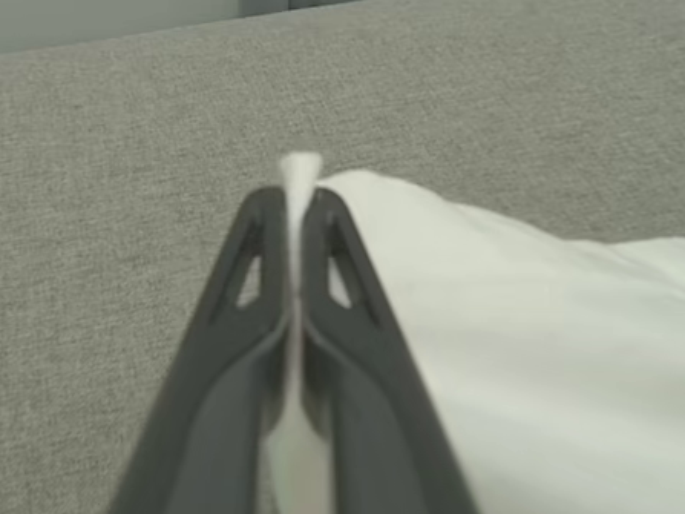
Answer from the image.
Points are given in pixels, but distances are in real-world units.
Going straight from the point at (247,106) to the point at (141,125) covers four centimetres.
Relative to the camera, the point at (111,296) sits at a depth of twenty centimetres.
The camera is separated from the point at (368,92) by twenty-five centimetres.
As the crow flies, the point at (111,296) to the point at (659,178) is seventeen centimetres.
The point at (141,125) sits twenty-three centimetres from the camera.
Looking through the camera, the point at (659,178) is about twenty-four centimetres away.
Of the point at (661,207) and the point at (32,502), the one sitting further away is the point at (661,207).
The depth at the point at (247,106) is twenty-four centimetres.
